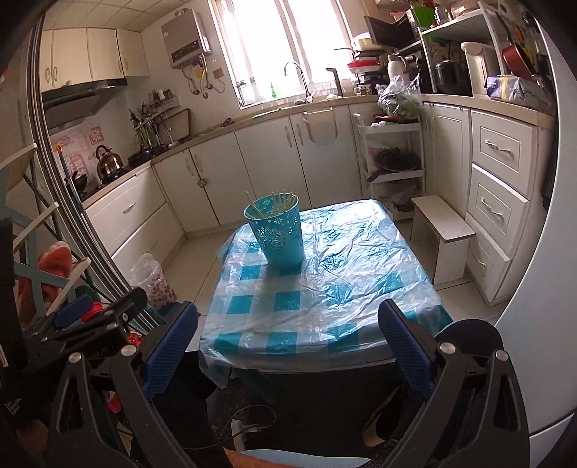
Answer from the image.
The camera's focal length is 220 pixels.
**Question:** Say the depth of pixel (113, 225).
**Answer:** Seen from the camera, pixel (113, 225) lies at a depth of 110.4 cm.

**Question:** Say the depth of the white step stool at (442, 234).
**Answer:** Seen from the camera, the white step stool at (442, 234) lies at a depth of 72.1 cm.

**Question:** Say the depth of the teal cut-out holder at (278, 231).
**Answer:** Seen from the camera, the teal cut-out holder at (278, 231) lies at a depth of 49.8 cm.

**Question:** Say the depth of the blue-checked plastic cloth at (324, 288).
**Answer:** Seen from the camera, the blue-checked plastic cloth at (324, 288) lies at a depth of 46.3 cm.

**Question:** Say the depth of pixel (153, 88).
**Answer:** Seen from the camera, pixel (153, 88) lies at a depth of 159.2 cm.

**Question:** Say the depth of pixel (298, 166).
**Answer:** Seen from the camera, pixel (298, 166) lies at a depth of 143.6 cm.

